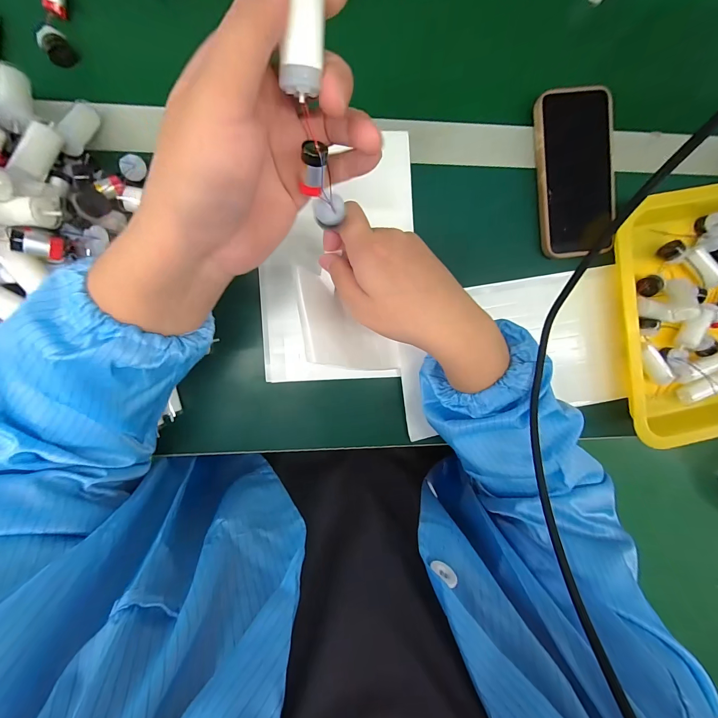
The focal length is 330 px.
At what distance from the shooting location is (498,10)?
1.203ft

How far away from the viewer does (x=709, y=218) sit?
1.164 feet

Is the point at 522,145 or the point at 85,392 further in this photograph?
the point at 522,145

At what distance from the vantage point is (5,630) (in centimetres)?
14.5

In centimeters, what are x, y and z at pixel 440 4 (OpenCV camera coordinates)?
(8.9, -38.7, 35.8)

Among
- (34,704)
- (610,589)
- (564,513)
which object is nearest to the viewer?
(34,704)

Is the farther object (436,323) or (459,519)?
(459,519)

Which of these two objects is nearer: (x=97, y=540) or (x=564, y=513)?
(x=97, y=540)

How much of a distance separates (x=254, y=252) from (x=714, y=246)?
0.47 meters

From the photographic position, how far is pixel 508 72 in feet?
1.33

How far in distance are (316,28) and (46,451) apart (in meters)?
0.28

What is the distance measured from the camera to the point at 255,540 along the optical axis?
0.779ft

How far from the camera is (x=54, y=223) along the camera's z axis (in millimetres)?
229

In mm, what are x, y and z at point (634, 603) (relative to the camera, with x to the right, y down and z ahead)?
(192, 170, 228)

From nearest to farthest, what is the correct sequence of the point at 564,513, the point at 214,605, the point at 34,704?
1. the point at 34,704
2. the point at 214,605
3. the point at 564,513

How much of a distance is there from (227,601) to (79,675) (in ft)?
0.21

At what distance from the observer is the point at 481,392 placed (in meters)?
0.26

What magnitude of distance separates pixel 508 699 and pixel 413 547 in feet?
0.32

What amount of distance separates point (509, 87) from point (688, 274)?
309 millimetres

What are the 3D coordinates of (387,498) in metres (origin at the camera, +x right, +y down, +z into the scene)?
(0.028, 0.137, 0.321)

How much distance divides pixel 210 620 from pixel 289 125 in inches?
10.72

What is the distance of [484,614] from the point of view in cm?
20.8

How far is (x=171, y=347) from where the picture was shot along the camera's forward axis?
20.2 cm
